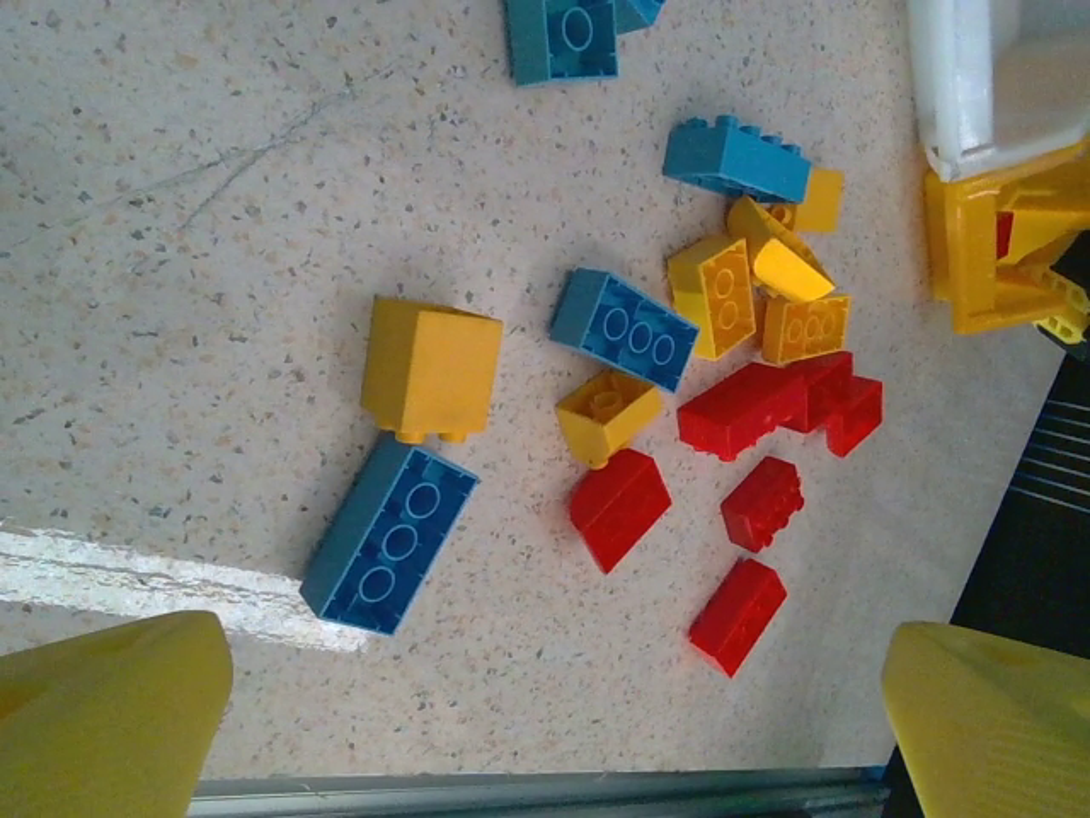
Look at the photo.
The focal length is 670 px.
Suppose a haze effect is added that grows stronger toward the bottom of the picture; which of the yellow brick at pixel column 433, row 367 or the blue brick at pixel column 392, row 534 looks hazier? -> the blue brick
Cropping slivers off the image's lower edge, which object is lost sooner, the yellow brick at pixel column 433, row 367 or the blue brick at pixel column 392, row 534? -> the blue brick
